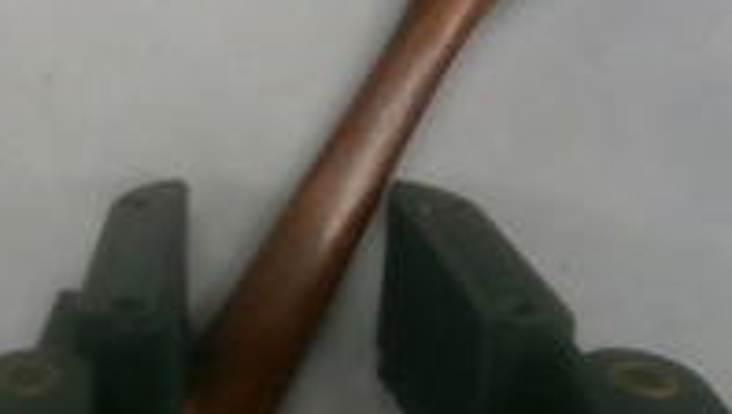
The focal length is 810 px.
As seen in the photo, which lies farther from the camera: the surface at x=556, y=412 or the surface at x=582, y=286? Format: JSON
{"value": "surface at x=582, y=286"}

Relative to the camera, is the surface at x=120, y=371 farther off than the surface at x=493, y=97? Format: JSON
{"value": false}

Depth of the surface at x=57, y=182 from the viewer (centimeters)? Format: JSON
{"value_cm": 10.5}

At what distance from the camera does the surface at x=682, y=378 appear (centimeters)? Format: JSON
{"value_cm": 7.3}

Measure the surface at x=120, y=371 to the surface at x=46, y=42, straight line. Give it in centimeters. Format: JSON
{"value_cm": 5.6}

